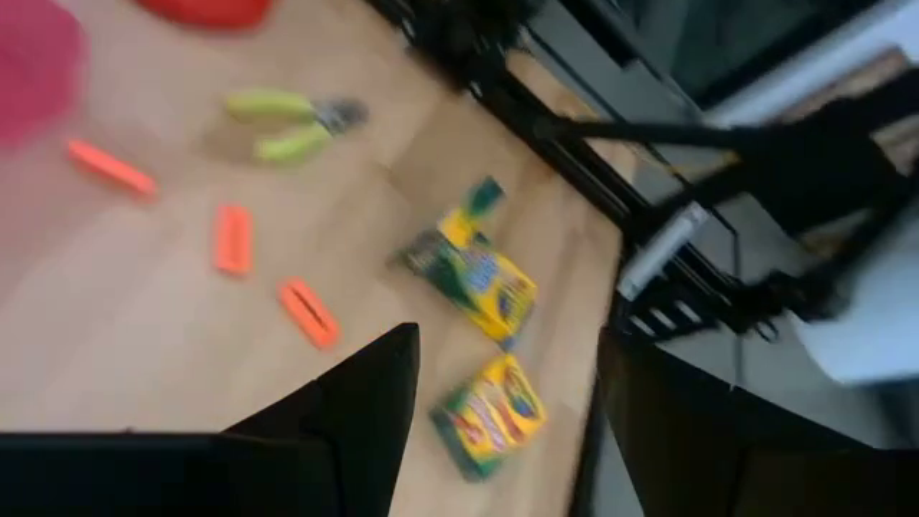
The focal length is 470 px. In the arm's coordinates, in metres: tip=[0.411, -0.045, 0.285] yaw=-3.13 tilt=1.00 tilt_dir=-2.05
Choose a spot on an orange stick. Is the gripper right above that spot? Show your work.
Orange stick: at (104, 164)
Going straight down, the gripper lands at: (232, 452)
Error right in the image ≈ -0.128 m
Error up in the image ≈ 0.177 m
Image right, in the arm's axes = (cos(yaw), sin(yaw)) = (cos(-3.13), sin(-3.13)) = (-1.000, -0.012)
Image up, in the arm's axes = (-sin(yaw), cos(yaw)) = (0.012, -1.000)
Move = error right · image right + error up · image up = -0.128 · (-1.000, -0.012) + 0.177 · (0.012, -1.000) = (0.130, -0.175) m
Goal = tip + move = (0.411, -0.045) + (0.130, -0.175) = (0.541, -0.220) m
Length of the move = √(0.130² + (-0.175)²) = 0.218 m
Lined up (within 0.02 m)? 0.218 ≥ 0.02, so no
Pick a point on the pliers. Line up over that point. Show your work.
Pliers: at (326, 117)
Going straight down, the gripper lands at: (232, 452)
Error right in the image ≈ 0.016 m
Error up in the image ≈ 0.305 m
Image right, in the arm's axes = (cos(yaw), sin(yaw)) = (cos(-3.13), sin(-3.13)) = (-1.000, -0.012)
Image up, in the arm's axes = (-sin(yaw), cos(yaw)) = (0.012, -1.000)
Move = error right · image right + error up · image up = 0.016 · (-1.000, -0.012) + 0.305 · (0.012, -1.000) = (-0.012, -0.305) m
Goal = tip + move = (0.411, -0.045) + (-0.012, -0.305) = (0.399, -0.350) m
Length of the move = √((-0.012)² + (-0.305)²) = 0.305 m
Lined up before moving (within 0.02 m)? 0.305 ≥ 0.02, so no
